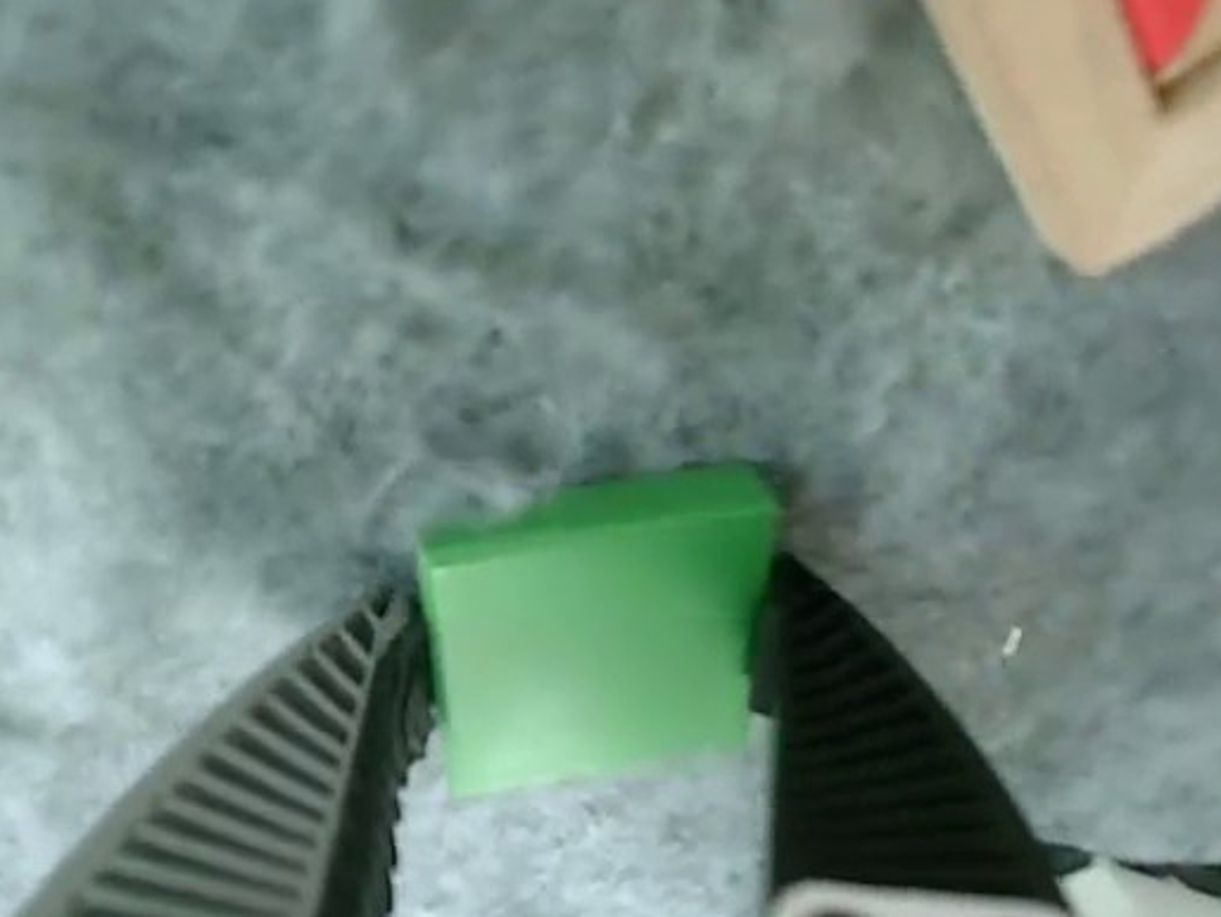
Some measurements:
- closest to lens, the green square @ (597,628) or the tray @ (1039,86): the tray
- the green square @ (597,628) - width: 3.6 cm
